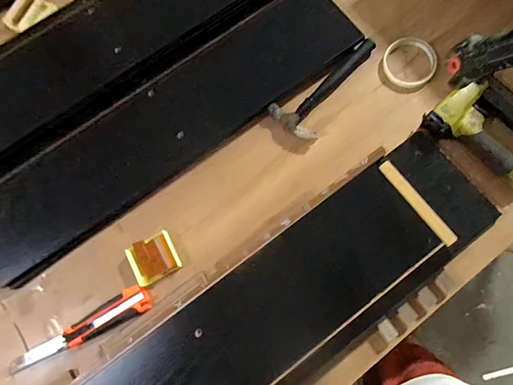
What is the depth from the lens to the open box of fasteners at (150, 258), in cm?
53.5
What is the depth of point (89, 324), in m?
0.510
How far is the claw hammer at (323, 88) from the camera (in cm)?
58.8
